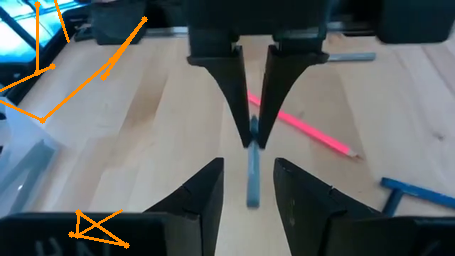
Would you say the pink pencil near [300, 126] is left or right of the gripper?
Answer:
Right
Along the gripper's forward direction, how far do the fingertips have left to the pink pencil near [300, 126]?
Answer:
Approximately 13.5cm
